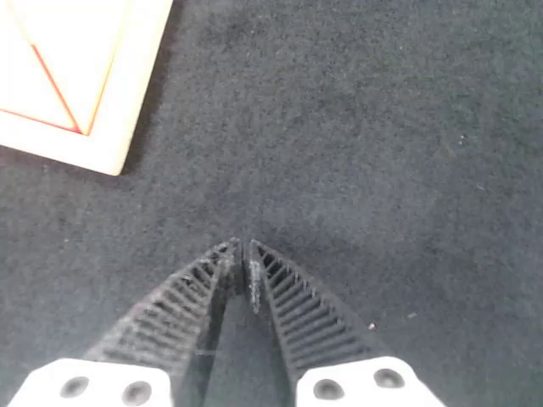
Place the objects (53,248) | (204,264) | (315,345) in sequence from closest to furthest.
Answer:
1. (315,345)
2. (204,264)
3. (53,248)

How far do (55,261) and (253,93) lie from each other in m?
0.09

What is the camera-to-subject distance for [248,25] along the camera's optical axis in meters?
0.14

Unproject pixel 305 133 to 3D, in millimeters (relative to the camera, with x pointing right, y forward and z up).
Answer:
(14, 143, 24)

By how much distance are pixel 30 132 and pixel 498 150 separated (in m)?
0.17

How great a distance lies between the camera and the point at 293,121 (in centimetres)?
14.3

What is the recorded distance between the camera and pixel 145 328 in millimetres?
88

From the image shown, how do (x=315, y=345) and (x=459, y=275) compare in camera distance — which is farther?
(x=459, y=275)

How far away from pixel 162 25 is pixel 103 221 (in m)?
0.07

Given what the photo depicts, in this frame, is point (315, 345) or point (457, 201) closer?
point (315, 345)

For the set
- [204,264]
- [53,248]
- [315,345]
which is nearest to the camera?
[315,345]

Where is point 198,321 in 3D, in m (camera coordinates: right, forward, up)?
(-0.016, 0.092, -0.030)

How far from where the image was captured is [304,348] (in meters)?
0.09

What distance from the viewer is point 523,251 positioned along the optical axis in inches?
5.74

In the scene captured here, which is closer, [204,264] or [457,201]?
[204,264]

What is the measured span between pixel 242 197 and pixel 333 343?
0.07 meters

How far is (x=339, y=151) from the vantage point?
5.64 inches

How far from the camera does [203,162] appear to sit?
14.0 centimetres

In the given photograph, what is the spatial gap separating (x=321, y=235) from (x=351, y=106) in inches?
1.95

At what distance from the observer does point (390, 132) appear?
0.14 metres

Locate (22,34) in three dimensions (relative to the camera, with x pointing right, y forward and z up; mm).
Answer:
(-84, 133, 56)

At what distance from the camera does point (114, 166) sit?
13.2 centimetres

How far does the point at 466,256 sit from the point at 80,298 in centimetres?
14.0
